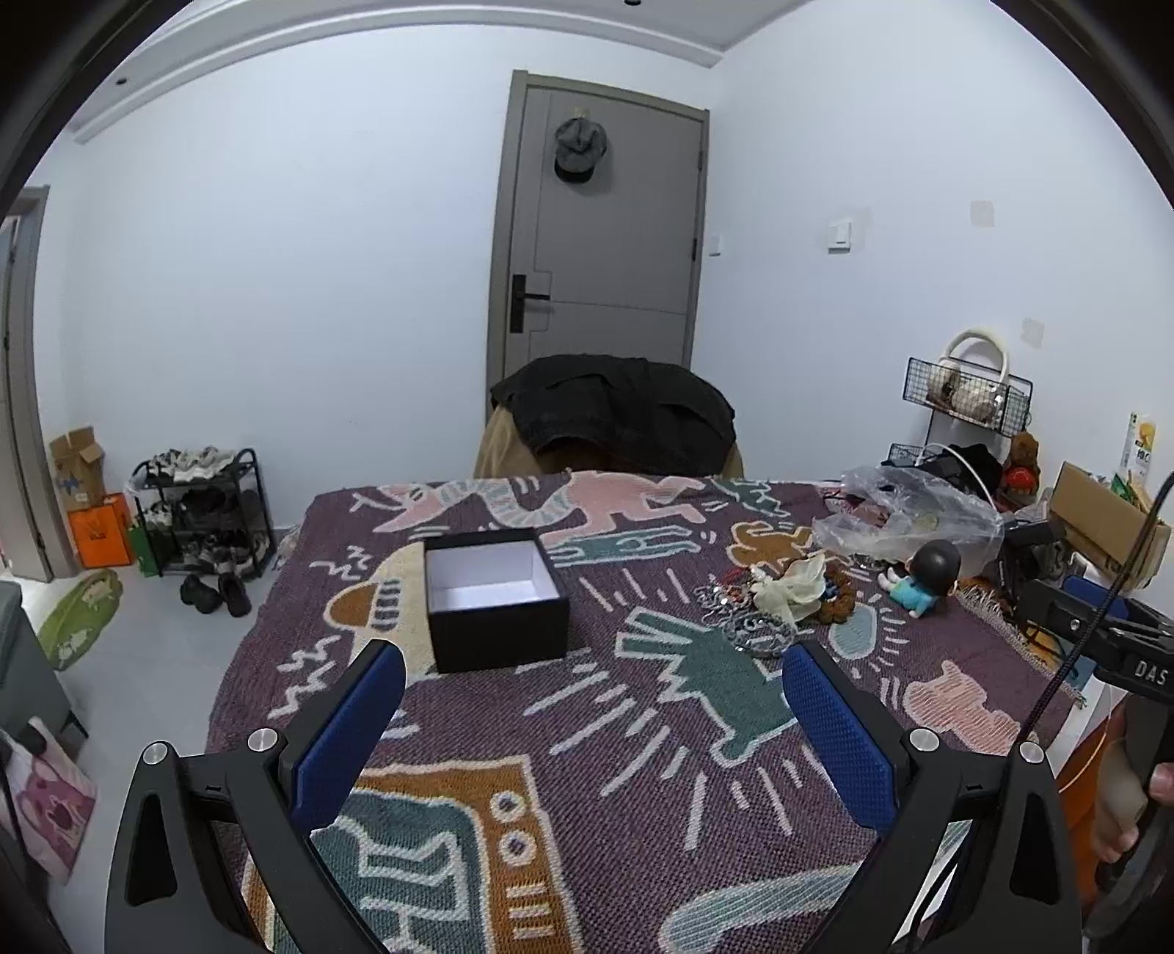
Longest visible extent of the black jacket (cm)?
Approximately 49.4 centimetres.
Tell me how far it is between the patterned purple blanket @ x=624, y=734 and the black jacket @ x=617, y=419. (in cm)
Approximately 66.4 centimetres.
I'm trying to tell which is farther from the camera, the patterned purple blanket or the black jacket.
The black jacket.
